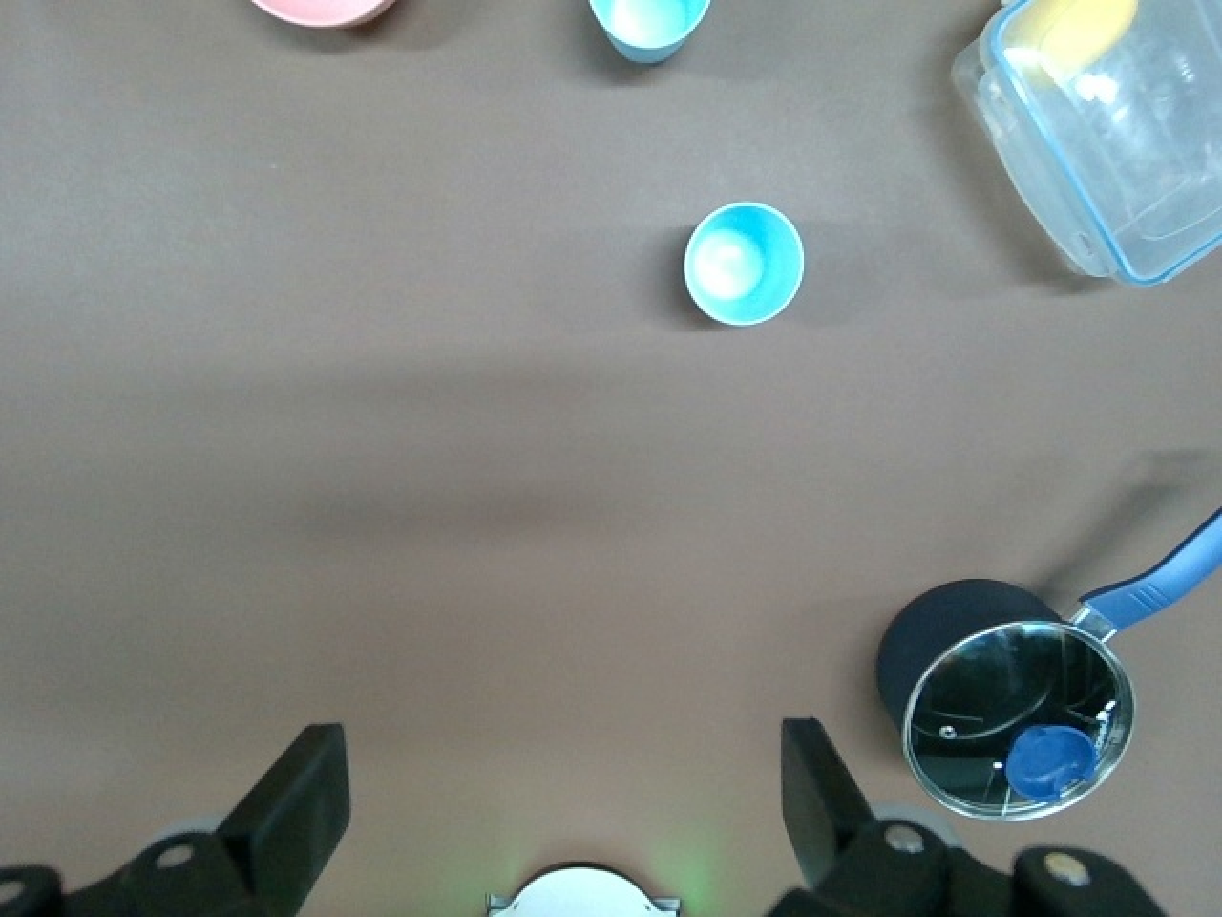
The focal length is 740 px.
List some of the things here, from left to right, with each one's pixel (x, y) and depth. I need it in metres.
1. light blue cup: [743, 264]; 0.544 m
2. saucepan: [1003, 707]; 0.607 m
3. glass pot lid: [1018, 719]; 0.607 m
4. clear plastic container: [1104, 117]; 0.469 m

